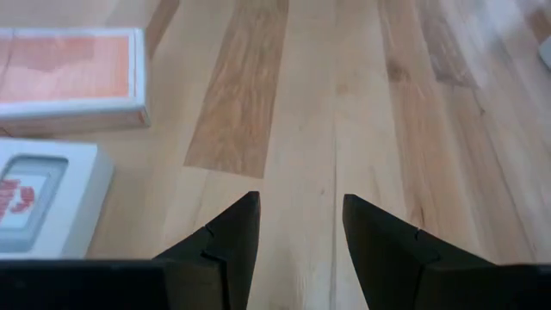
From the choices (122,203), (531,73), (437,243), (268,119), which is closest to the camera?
(437,243)

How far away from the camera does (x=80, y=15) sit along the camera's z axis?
0.206 meters

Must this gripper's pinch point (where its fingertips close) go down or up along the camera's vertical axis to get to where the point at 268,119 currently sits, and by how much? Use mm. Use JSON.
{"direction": "up", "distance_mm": 43}

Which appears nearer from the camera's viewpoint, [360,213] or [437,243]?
[437,243]

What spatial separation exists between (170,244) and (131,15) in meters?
0.182

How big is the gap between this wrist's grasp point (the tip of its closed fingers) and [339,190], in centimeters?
6.3

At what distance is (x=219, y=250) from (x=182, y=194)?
0.096 m

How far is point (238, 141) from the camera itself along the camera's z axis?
173mm

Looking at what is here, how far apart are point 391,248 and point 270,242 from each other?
84mm

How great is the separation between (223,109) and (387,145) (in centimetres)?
11.3

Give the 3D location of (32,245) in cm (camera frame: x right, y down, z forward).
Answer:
(-9.7, 3.5, 11.0)

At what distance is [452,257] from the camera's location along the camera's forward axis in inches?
2.37

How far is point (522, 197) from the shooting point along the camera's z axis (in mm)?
185

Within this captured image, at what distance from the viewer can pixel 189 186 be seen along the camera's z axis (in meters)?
0.153

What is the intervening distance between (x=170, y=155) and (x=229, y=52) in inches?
3.79

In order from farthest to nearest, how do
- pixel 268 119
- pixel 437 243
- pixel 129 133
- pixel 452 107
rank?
pixel 452 107
pixel 268 119
pixel 129 133
pixel 437 243

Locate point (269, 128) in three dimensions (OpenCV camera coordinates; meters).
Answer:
(-0.004, -0.018, 0.181)

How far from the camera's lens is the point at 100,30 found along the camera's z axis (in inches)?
6.93

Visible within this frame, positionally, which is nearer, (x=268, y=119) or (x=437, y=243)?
(x=437, y=243)

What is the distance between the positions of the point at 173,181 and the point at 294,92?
4.03 inches

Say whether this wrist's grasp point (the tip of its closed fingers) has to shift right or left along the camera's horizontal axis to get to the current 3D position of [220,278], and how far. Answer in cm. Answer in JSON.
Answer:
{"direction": "left", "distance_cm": 2.2}

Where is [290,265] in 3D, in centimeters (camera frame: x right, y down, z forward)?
(0.7, 5.5, 14.1)

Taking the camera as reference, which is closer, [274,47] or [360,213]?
[360,213]

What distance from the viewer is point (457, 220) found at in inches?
6.64

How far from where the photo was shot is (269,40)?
8.85 inches

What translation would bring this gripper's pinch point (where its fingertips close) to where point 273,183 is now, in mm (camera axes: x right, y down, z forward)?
(-12, -3, 53)

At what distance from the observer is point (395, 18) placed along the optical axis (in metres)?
0.272
